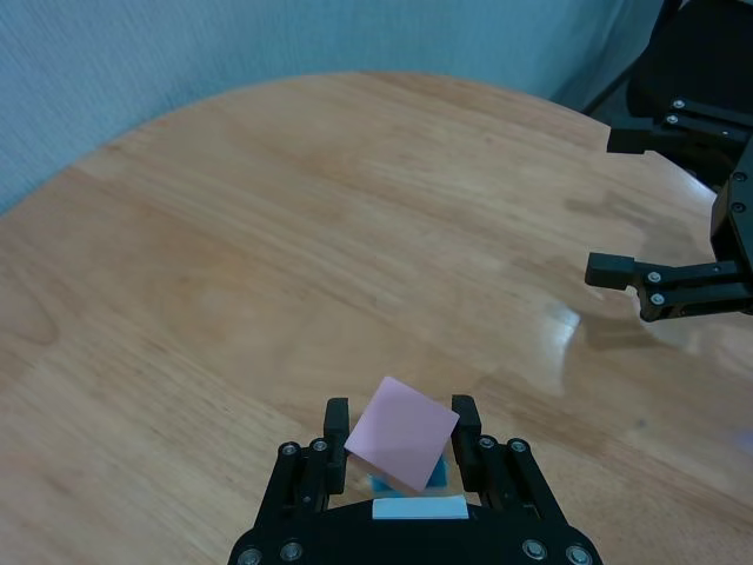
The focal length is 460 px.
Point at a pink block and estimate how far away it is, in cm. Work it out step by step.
Position in the image: (401, 434)
Endpoints: (364, 412), (440, 455)
Size in the image = √((440 − 364)² + (455 − 412)²) = 87 px
Physical size ≈ 2.9 cm
Depth = focal length × physical size / size in the image = 460 × 2.9 / 87 = 15.3 cm
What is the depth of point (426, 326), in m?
0.279
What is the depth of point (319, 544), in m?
0.099
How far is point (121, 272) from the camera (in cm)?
30.6
